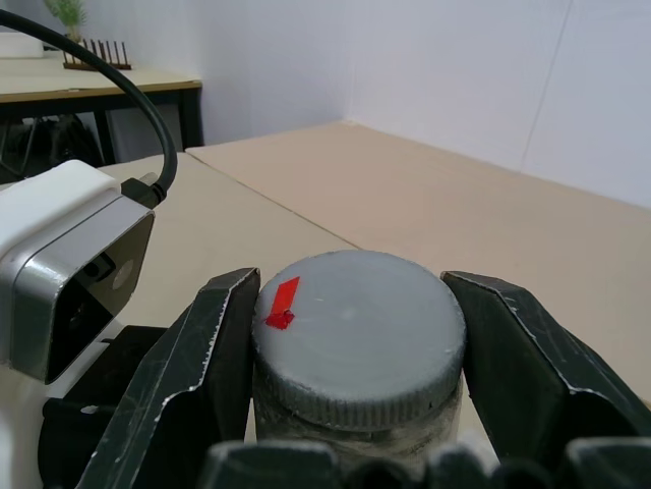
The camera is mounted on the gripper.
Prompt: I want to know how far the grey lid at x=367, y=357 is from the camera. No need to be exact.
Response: 8 cm

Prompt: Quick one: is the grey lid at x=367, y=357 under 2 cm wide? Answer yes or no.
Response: no

